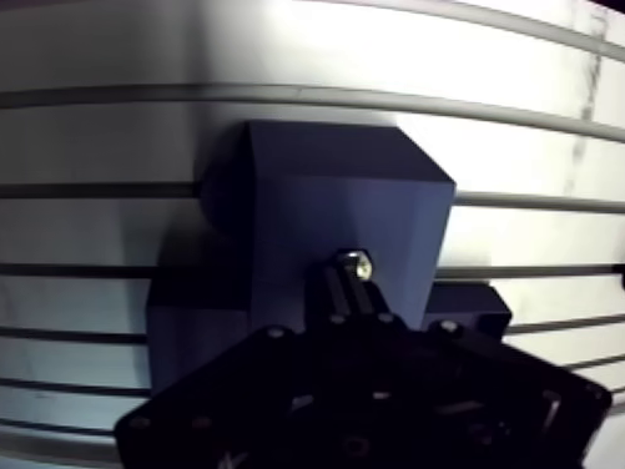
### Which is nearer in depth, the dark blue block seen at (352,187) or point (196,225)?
the dark blue block seen at (352,187)

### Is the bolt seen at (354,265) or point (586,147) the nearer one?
the bolt seen at (354,265)

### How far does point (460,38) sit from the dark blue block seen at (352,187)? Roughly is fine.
~4 in

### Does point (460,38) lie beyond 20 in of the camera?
no

